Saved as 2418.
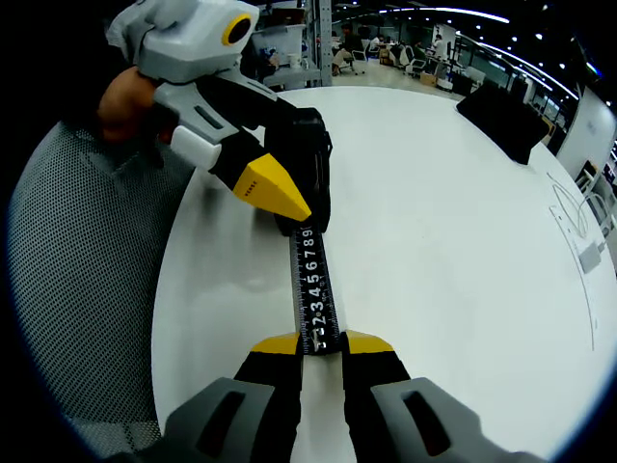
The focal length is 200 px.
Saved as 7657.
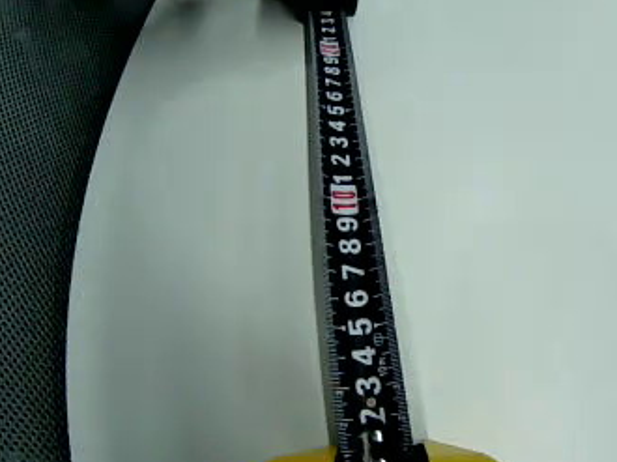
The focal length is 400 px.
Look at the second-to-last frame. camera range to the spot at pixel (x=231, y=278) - 15.2 cm.
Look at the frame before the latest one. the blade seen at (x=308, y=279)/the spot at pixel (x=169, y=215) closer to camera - The blade seen at (x=308, y=279).
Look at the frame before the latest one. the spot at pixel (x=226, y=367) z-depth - 11.3 cm.
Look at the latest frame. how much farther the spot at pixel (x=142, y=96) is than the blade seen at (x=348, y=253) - 8.6 cm.
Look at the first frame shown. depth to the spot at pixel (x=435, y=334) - 11.8 cm.
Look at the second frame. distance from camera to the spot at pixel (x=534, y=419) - 11.2 cm.
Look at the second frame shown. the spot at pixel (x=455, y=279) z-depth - 14.1 cm.
